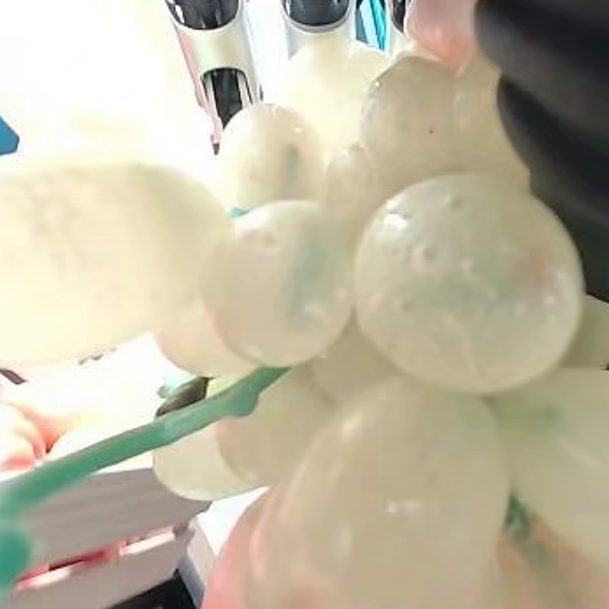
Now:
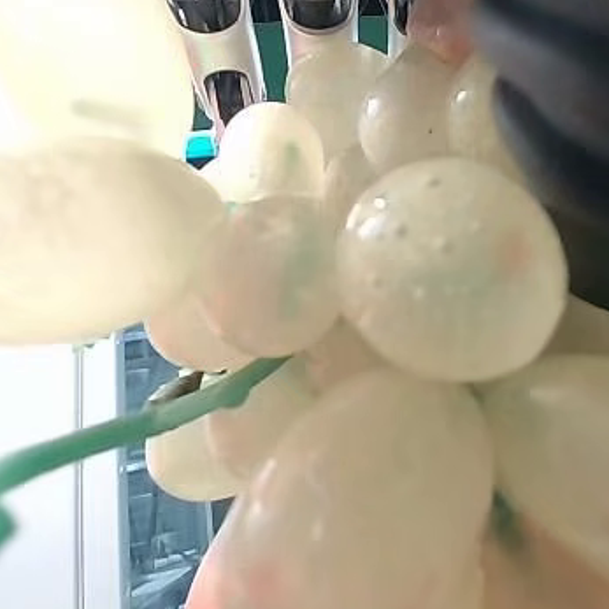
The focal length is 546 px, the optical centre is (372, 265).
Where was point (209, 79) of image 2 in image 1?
on the gripper
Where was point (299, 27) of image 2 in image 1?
on the gripper
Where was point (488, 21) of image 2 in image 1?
on the gripper
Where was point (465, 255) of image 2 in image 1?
moved
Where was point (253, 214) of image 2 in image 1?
moved
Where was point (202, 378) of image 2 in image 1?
on the gripper
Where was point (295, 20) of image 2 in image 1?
on the gripper
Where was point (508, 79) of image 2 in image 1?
on the gripper
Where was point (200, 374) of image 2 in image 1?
on the gripper
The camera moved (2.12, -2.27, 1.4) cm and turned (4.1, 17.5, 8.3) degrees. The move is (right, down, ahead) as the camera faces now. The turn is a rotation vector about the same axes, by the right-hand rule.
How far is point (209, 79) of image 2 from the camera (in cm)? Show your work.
Match in image 1: it moves with the camera, so can't triangulate
Estimated depth ≈ 12.0 cm
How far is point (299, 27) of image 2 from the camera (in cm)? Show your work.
Match in image 1: it moves with the camera, so can't triangulate
Estimated depth ≈ 11.6 cm
